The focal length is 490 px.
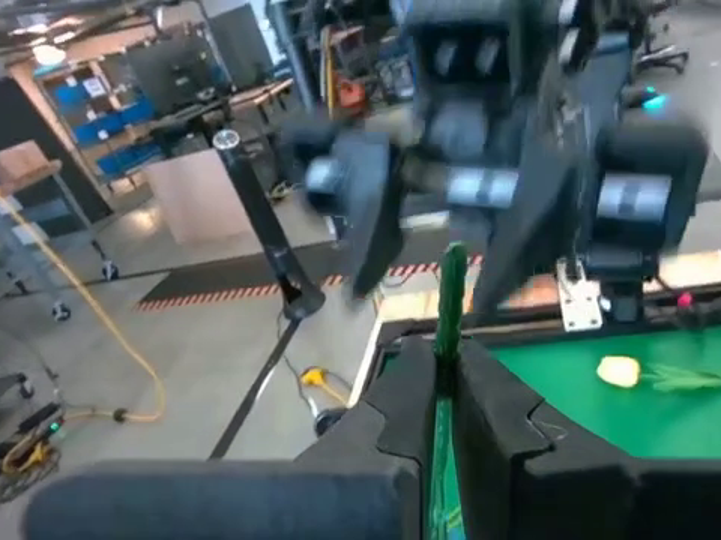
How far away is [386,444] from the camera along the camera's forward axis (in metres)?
0.061

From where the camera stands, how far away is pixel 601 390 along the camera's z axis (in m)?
0.592

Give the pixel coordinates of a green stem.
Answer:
(445, 324)

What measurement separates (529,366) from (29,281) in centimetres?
441.9

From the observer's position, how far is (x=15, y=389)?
2.932 metres

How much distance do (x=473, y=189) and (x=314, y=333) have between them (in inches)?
91.33

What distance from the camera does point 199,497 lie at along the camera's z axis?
0.036 metres

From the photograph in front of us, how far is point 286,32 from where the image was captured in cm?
95.8

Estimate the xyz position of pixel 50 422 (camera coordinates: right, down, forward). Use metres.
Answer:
(-1.567, 0.774, 2.547)

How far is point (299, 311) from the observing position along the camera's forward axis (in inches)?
106.57

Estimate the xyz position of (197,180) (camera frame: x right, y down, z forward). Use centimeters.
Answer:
(-126.3, -69.6, 388.5)

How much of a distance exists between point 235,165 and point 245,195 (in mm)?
155

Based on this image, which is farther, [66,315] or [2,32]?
[2,32]

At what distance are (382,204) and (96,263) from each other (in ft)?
15.551

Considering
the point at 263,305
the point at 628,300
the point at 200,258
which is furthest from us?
the point at 200,258

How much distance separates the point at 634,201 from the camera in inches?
7.63

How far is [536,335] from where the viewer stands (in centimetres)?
70.1

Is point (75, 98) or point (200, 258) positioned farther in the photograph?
point (75, 98)
